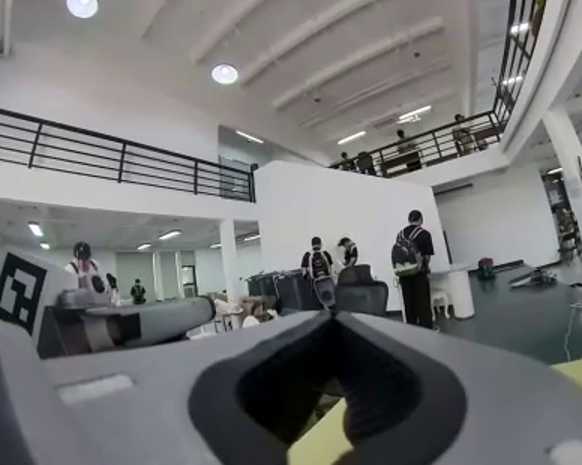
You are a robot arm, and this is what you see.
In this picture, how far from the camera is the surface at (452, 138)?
4.20 m

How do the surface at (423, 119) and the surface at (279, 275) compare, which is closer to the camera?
the surface at (279, 275)

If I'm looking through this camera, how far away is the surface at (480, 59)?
3.89 m

